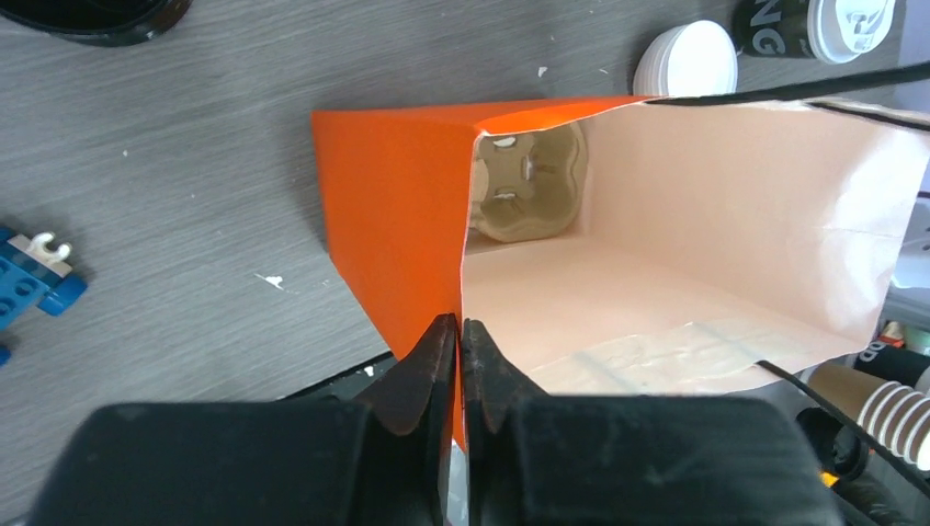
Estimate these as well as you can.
how far till the fingertips are even with the bag @ (715,269)
(Unit: cm) Answer: about 10.5 cm
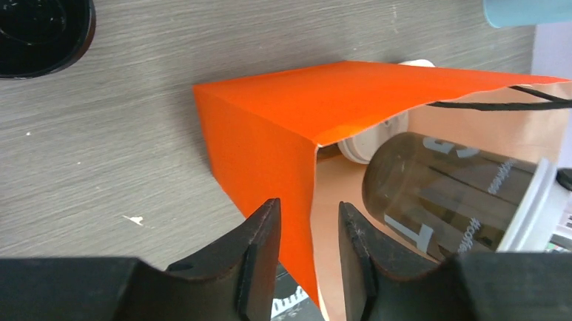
how far till the fingertips are even with the black cup @ (46,13)
(Unit: cm) Answer: about 18.6 cm
